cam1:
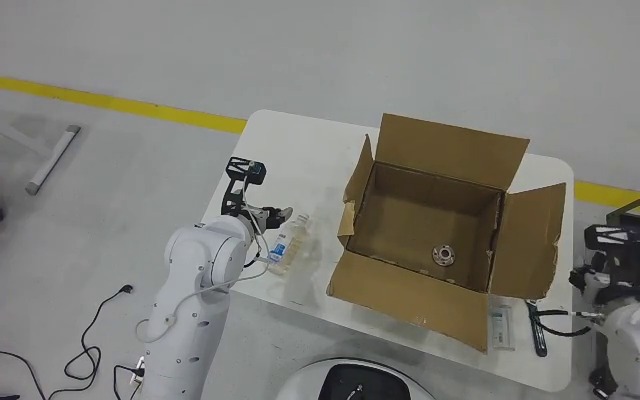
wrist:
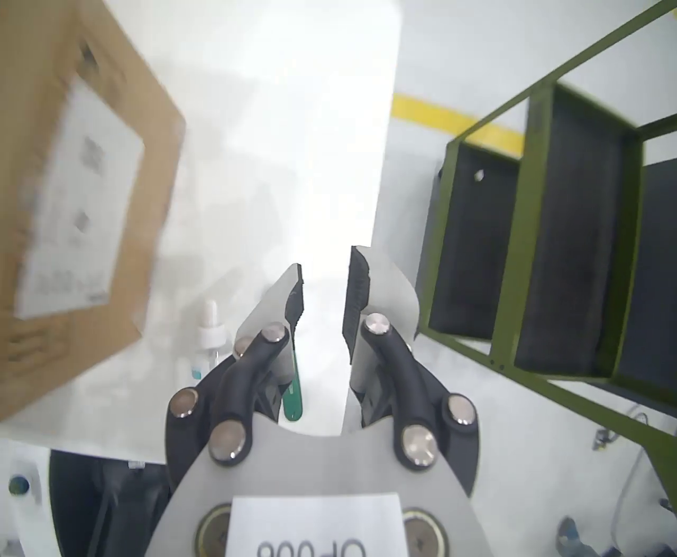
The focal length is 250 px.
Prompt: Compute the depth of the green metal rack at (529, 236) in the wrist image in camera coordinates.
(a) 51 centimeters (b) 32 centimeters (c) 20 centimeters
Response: (a)

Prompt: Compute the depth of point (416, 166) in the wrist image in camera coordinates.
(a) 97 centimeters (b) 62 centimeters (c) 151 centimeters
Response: (a)

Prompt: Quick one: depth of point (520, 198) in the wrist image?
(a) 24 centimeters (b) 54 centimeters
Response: (b)

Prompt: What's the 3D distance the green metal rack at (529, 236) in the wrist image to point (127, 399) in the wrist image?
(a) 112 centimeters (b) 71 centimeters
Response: (b)

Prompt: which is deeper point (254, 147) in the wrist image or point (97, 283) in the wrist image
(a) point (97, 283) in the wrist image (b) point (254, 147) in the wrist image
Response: (b)

